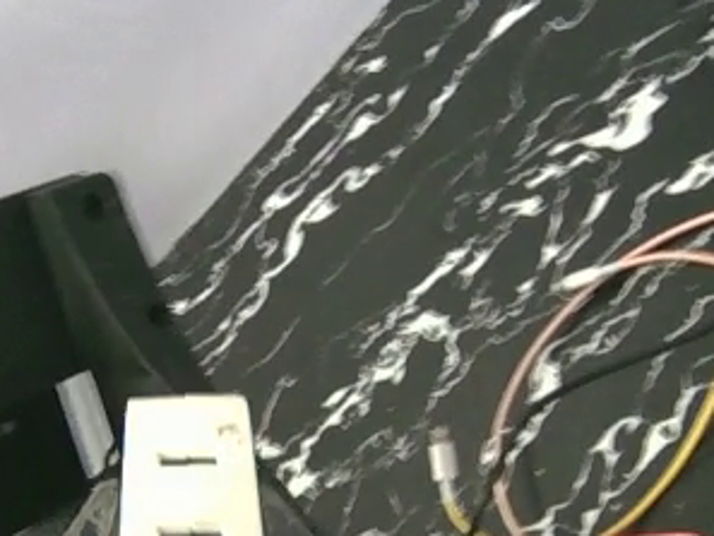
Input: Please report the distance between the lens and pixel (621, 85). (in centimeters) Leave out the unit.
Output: 52
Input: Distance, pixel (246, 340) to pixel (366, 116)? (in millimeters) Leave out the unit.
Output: 165
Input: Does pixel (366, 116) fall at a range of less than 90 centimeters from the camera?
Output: Yep
